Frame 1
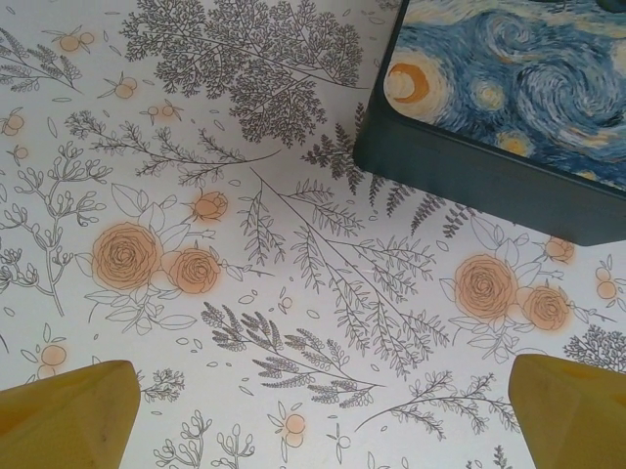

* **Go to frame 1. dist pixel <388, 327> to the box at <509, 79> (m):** 0.144
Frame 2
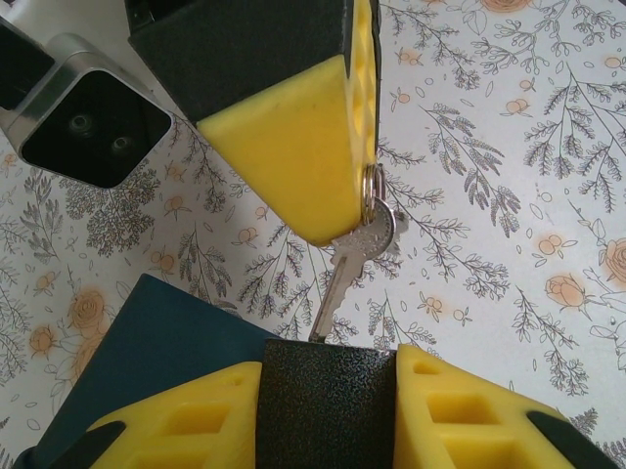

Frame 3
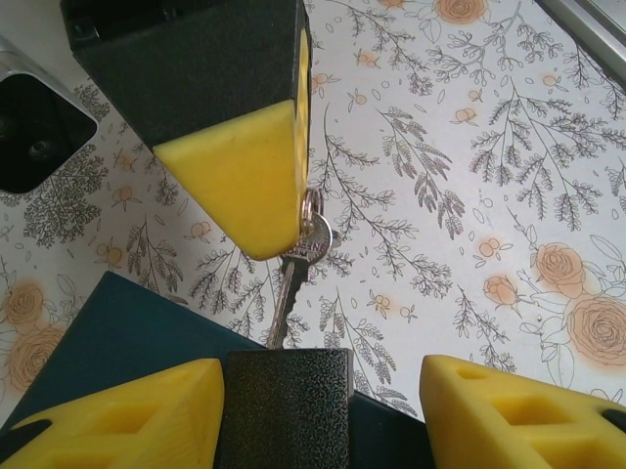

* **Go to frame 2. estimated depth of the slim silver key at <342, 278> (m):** 0.098
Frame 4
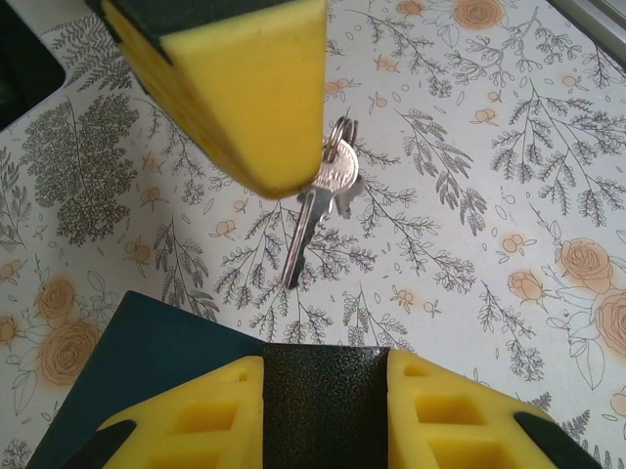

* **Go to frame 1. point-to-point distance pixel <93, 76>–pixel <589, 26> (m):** 0.278
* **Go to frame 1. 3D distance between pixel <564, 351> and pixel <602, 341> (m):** 0.026
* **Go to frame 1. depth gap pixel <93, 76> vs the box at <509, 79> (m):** 0.065
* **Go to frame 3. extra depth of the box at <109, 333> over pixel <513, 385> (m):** 0.038
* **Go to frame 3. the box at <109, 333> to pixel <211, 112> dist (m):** 0.072
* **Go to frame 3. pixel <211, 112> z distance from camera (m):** 0.089
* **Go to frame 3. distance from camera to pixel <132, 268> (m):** 0.256
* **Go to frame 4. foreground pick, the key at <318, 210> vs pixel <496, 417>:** pixel <496, 417>
